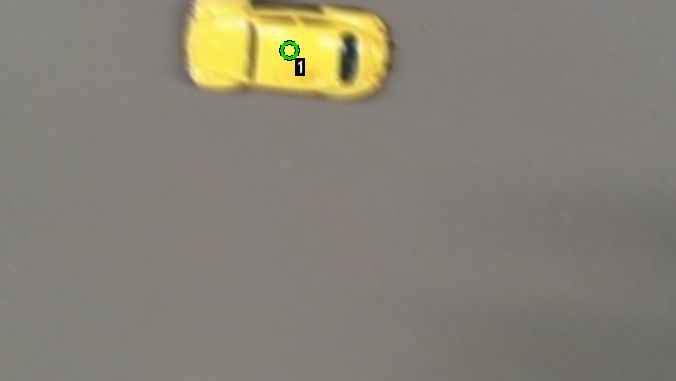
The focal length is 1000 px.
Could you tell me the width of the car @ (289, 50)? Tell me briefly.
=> About 1.7 inches.
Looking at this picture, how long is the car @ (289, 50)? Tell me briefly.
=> Around 4.2 inches long.
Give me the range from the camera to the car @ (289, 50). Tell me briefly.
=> 19.8 inches.
